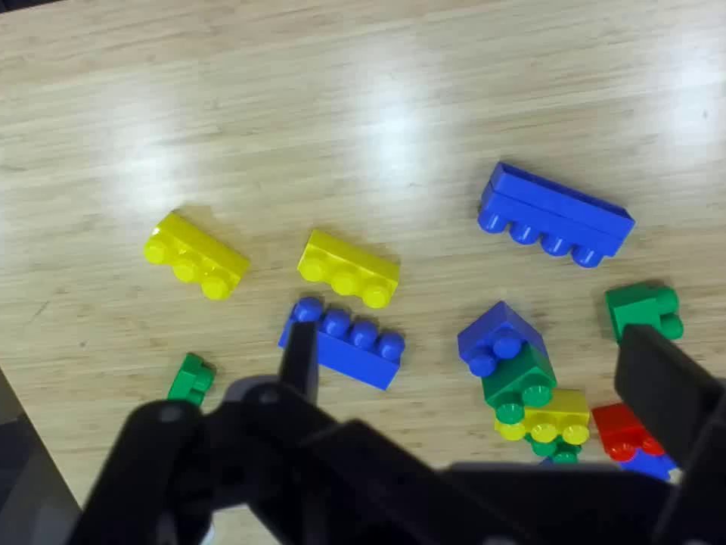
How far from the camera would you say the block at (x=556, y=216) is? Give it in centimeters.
49.8cm

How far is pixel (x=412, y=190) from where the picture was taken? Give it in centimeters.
52.8cm

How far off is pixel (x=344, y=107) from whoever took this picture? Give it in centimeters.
50.2cm

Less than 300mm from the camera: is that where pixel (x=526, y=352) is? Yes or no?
no

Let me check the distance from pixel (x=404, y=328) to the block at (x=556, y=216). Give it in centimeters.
19.9cm

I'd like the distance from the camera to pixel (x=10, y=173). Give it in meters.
0.569m

